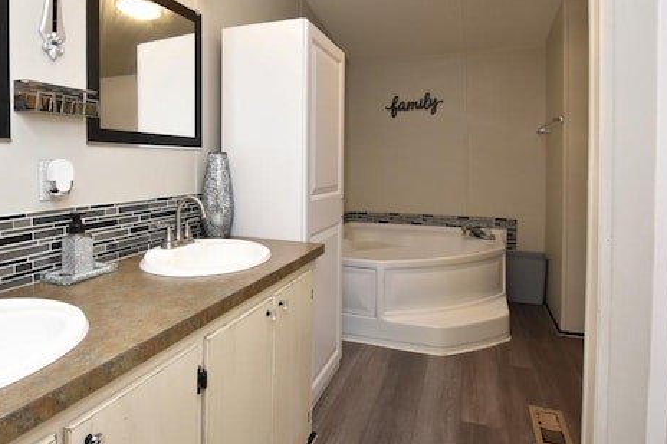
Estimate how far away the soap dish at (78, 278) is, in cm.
114.9
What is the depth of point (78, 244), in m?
1.162
